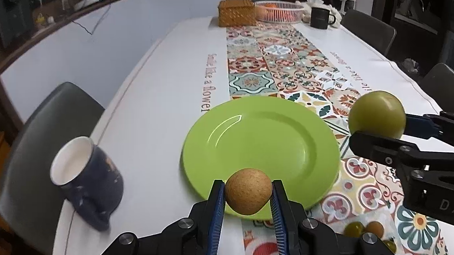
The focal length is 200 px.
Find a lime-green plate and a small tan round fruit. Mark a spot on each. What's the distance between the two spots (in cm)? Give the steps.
Lime-green plate: pixel (275, 136), depth ≈ 30.7 cm
Small tan round fruit: pixel (248, 189), depth ≈ 10.2 cm
Offset in the image plane ≈ 5.1 cm
Depth offset = 30.7 - 10.2 = 20.5 cm
Total distance = √(offset in the image plane² + depth offset²) = √(5.1² + 20.5²) = 21.1 cm
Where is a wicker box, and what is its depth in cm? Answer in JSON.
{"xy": [234, 12], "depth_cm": 72.4}
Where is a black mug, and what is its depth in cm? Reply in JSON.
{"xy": [319, 21], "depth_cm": 74.9}
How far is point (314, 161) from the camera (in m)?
0.266
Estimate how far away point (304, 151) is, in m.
0.284
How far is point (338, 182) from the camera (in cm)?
25.0
